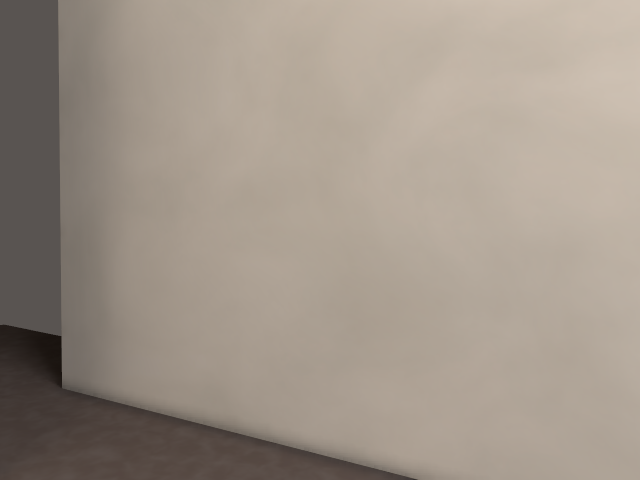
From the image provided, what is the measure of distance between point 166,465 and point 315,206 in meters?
0.604

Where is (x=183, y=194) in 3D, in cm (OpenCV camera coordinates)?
(-31.5, -10.5, 120.8)

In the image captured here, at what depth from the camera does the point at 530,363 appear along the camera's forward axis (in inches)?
36.92

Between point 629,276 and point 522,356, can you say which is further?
point 522,356

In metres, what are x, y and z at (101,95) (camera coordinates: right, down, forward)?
(-0.535, -0.354, 1.282)

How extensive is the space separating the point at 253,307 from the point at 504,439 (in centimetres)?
56.8

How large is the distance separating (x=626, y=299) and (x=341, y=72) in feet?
2.154

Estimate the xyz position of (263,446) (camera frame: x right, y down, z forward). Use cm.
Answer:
(-12.4, 45.3, 114.7)

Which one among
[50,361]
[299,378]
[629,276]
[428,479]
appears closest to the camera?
[629,276]

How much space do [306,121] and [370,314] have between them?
41.4 centimetres

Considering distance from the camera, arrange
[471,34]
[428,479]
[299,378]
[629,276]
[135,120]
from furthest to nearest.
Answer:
[135,120]
[299,378]
[428,479]
[471,34]
[629,276]

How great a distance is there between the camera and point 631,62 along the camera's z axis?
0.842m

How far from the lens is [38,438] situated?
3.749ft

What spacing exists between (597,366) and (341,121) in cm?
64.3

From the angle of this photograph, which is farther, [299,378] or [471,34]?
[299,378]

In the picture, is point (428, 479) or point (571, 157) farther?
point (428, 479)

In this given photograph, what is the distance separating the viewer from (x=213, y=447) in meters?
1.134

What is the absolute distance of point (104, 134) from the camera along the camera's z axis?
1.287 meters

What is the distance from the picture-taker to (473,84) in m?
0.939

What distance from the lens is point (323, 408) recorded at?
1.108m

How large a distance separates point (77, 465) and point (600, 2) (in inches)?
50.08

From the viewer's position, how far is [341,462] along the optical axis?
1093mm

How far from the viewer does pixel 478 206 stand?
3.124 ft
